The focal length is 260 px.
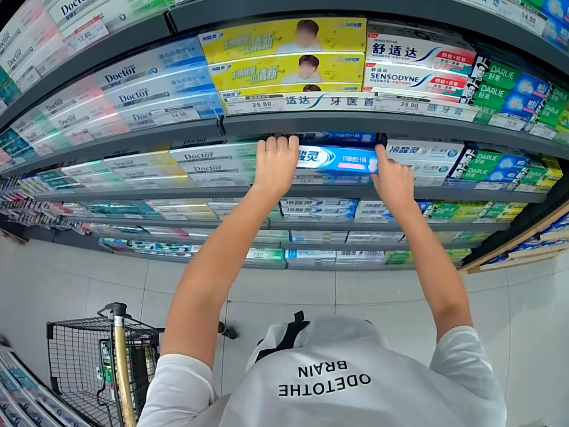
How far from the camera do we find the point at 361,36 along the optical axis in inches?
10.84

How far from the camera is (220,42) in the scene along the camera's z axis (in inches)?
11.67

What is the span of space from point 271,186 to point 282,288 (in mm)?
1078

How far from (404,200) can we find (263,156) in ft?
0.86

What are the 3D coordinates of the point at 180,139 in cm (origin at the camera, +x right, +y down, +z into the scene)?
(-24.1, -17.1, 53.9)

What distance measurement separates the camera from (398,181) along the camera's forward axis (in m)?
0.42

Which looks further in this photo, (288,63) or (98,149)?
(98,149)

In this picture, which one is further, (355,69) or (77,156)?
(77,156)

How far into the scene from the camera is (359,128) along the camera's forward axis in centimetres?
46.5

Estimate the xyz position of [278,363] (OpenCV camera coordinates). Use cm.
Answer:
(-0.6, 17.3, 25.9)

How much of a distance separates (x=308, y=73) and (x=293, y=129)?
15.0 cm

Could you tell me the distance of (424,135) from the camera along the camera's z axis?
454mm

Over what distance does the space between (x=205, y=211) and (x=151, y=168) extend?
0.995 feet

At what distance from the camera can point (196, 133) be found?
1.744 ft

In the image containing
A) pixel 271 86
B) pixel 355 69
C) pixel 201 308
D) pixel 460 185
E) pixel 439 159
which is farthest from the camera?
pixel 460 185

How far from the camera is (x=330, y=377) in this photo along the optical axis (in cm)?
23.0

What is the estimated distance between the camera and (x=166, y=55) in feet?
1.00

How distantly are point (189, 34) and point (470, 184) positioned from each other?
0.73 metres

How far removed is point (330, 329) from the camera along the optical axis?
0.46 meters

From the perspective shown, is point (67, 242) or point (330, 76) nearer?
point (330, 76)

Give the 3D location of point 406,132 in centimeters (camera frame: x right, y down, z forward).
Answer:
(24.7, -16.2, 45.5)

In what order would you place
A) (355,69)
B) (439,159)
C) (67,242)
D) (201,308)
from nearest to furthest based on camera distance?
(201,308)
(355,69)
(439,159)
(67,242)

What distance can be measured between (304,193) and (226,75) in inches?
16.34
